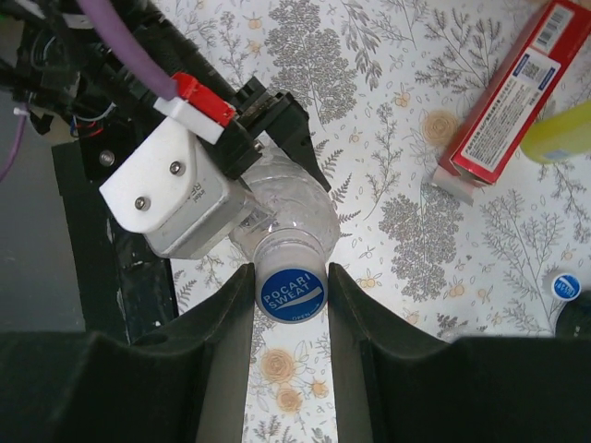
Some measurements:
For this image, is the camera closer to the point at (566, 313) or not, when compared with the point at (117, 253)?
yep
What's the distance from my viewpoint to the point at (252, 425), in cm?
42.5 centimetres
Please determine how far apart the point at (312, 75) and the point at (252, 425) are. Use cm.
41.4 centimetres
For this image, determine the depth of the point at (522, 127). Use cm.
34.9 centimetres
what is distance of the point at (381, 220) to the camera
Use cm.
40.5 centimetres
